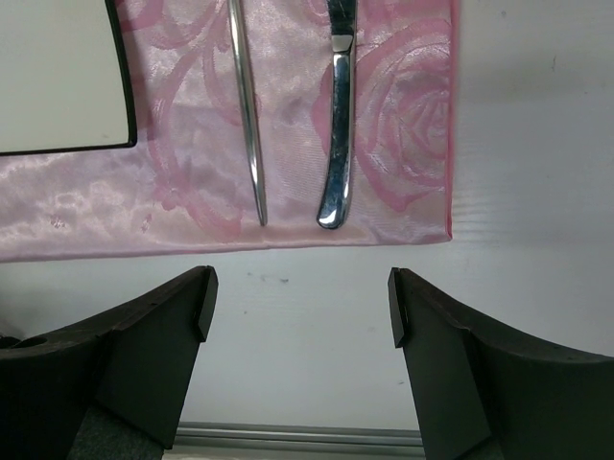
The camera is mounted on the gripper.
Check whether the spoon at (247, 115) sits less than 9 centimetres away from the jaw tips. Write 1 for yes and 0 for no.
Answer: 0
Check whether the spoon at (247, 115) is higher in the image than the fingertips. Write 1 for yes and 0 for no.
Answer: 1
